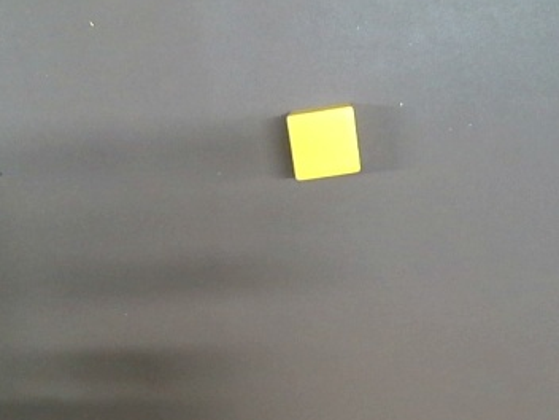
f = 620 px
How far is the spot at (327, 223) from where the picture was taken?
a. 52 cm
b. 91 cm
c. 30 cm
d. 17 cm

a

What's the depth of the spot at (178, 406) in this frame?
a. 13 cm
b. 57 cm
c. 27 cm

b

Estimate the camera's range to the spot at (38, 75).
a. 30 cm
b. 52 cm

b

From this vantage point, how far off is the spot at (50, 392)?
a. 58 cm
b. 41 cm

a

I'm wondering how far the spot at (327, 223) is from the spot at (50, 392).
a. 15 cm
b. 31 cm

b

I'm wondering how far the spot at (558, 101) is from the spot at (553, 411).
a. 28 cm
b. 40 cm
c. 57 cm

a

